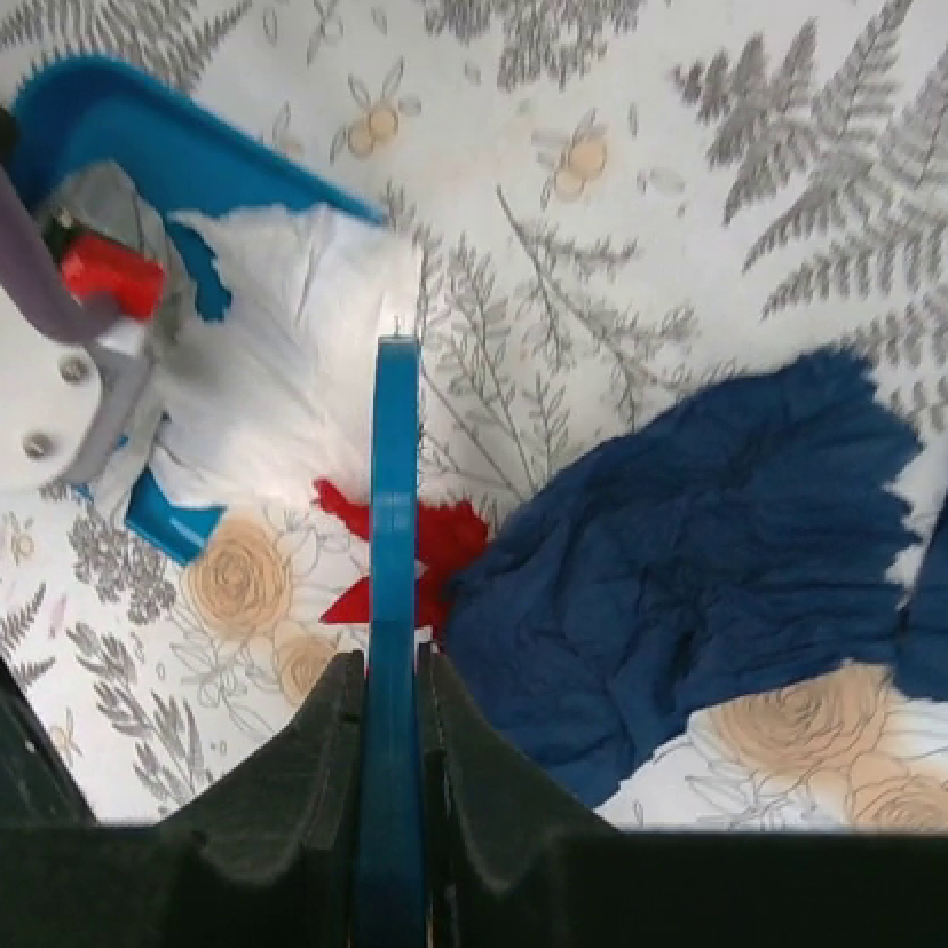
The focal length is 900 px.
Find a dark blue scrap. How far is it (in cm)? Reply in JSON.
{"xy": [704, 564], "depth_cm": 23.4}
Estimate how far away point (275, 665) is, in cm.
29.5
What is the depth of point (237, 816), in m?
0.083
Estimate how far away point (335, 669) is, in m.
0.139
